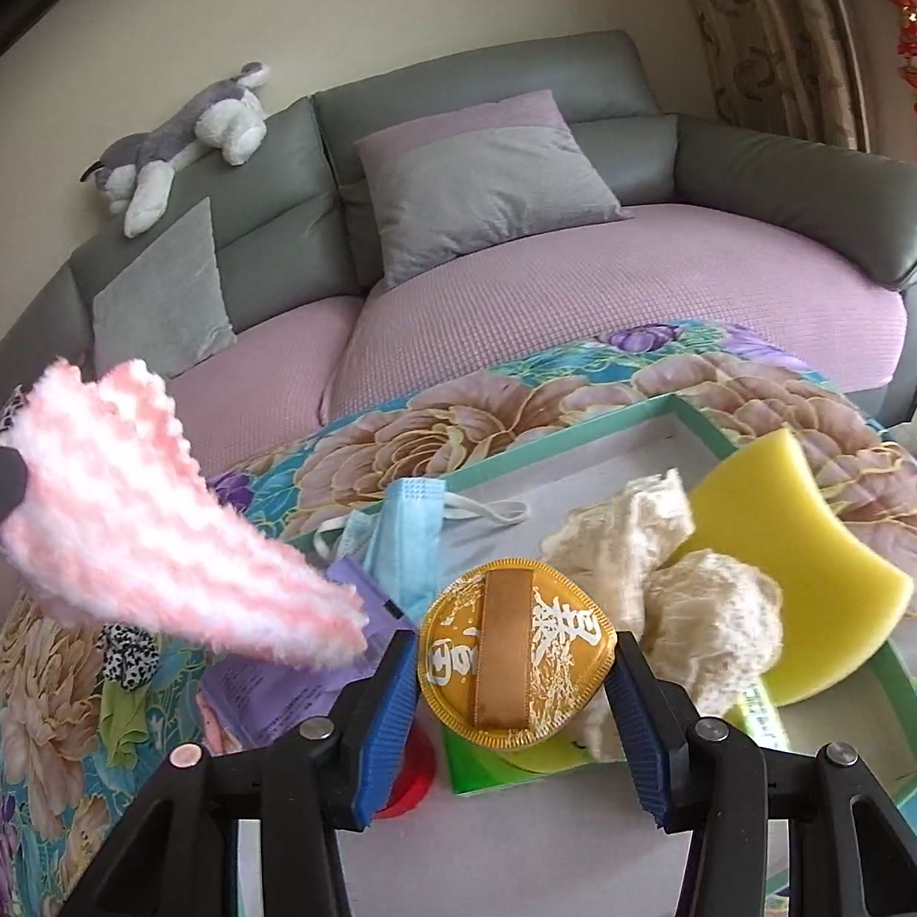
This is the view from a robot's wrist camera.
Q: In the camera image, which way does the gripper travel when it goes straight from the yellow sponge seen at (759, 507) over to the round orange packet seen at (518, 648): left or right?
A: Left.
Q: If the camera turned toward the yellow sponge and badly overshot, from which edge of the view would the yellow sponge leave, right or left?
A: Left.
